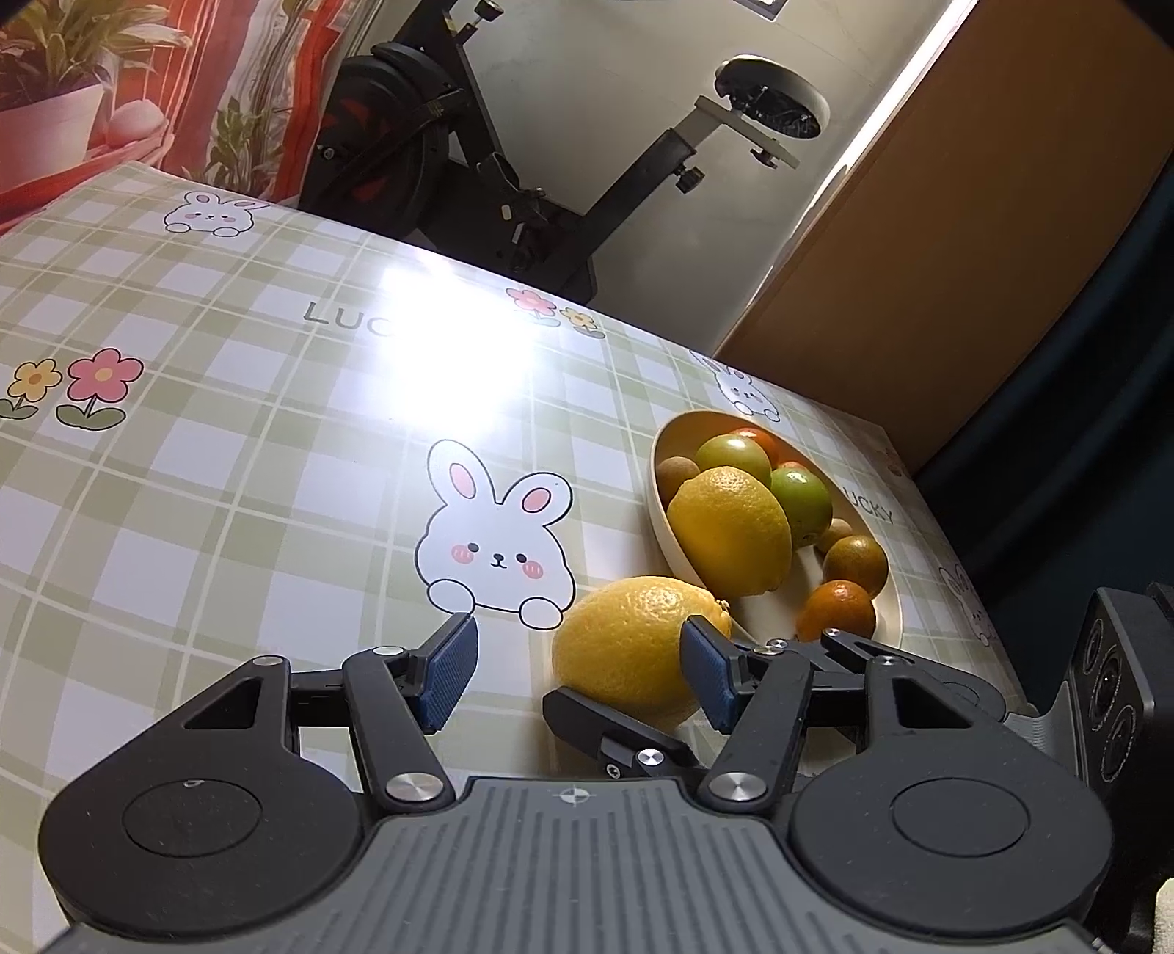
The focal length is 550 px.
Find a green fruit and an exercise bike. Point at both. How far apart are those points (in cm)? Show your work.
Green fruit: pixel (727, 448), depth ≈ 28.4 cm
Exercise bike: pixel (381, 170), depth ≈ 91.8 cm
Difference across the image ≈ 78.6 cm
Depth difference = 91.8 − 28.4 = 63.4 cm
Distance = √(difference across the image² + depth difference²) = √(78.6² + 63.4²) = 101.0 cm
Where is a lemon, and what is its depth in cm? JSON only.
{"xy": [731, 528], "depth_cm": 23.0}
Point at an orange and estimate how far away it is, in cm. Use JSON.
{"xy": [837, 604], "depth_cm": 25.1}
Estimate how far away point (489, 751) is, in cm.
16.7
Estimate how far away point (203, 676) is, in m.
0.135
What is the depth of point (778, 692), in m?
0.082
